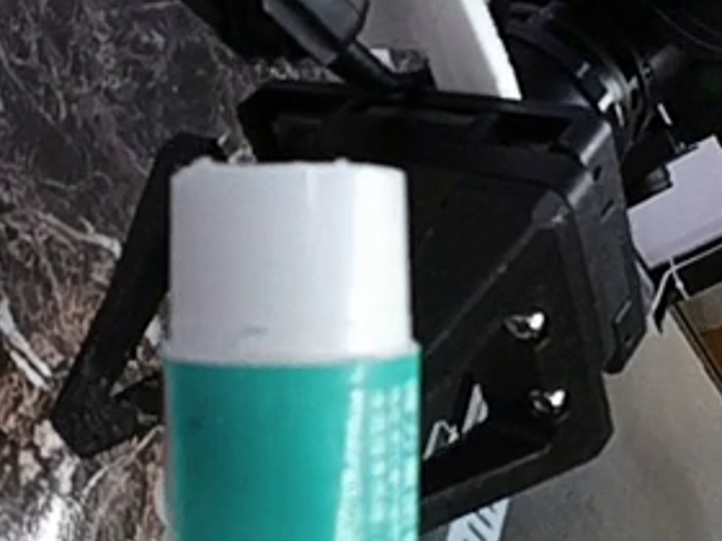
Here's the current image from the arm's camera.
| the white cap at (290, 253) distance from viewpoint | 0.070 metres. |
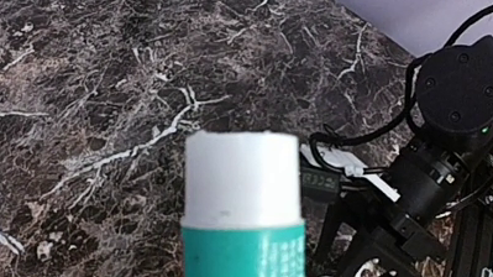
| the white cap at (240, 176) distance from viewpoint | 0.071 metres. |
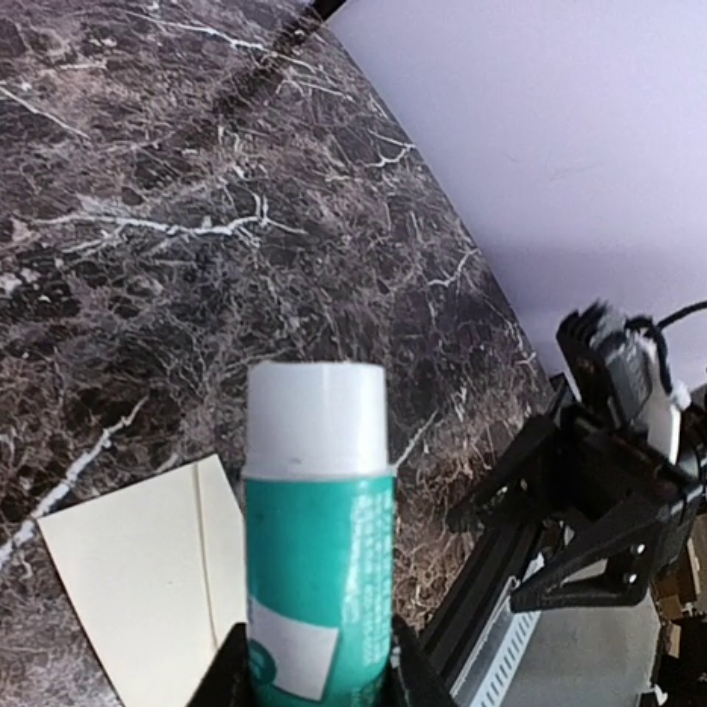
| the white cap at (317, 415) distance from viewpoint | 0.071 metres. |
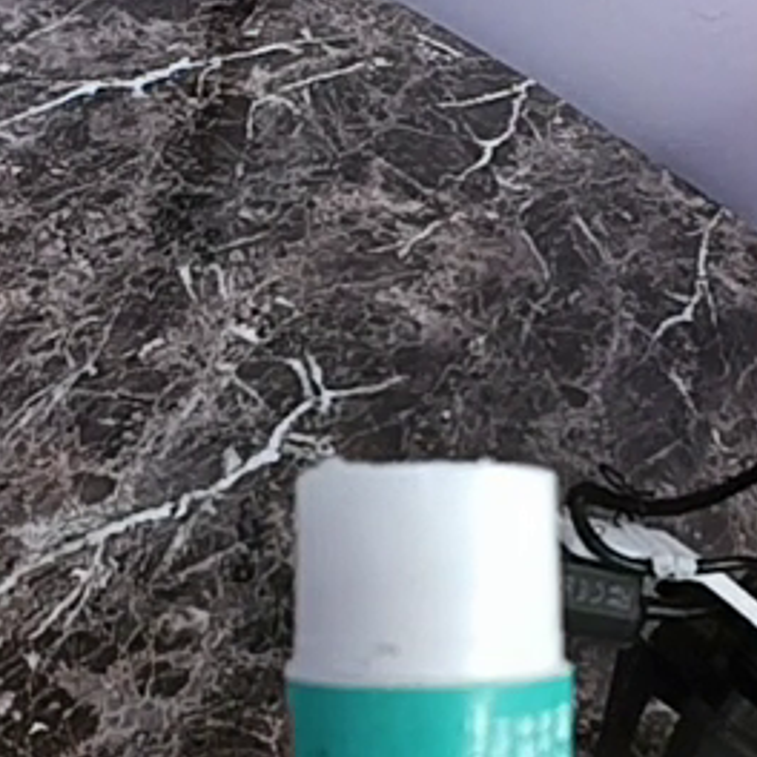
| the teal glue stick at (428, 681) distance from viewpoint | 0.070 metres. |
